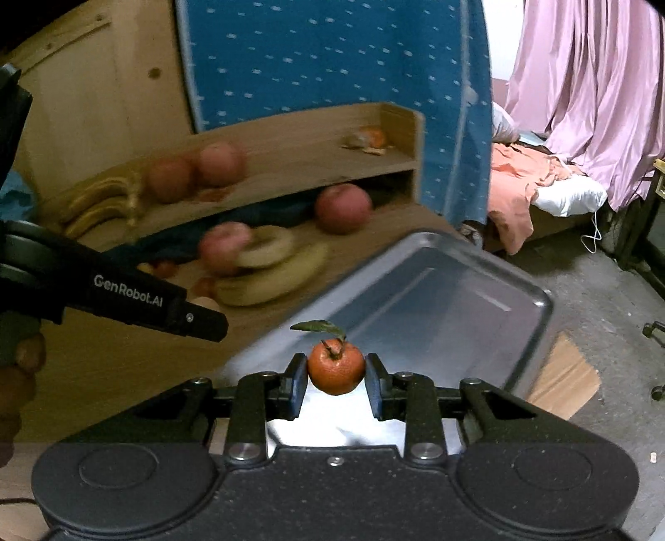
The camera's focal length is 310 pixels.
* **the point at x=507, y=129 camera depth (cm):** 164
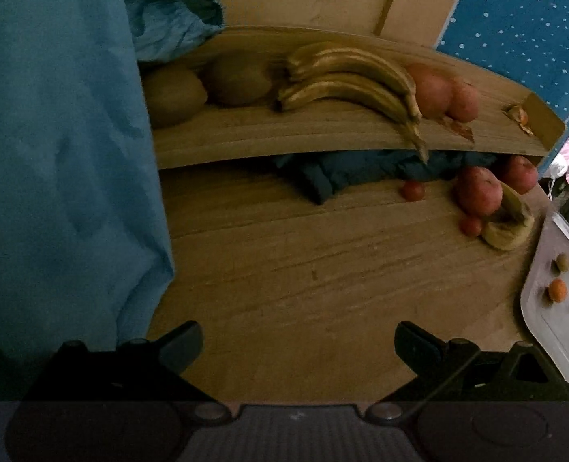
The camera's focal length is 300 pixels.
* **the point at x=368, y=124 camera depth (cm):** 28
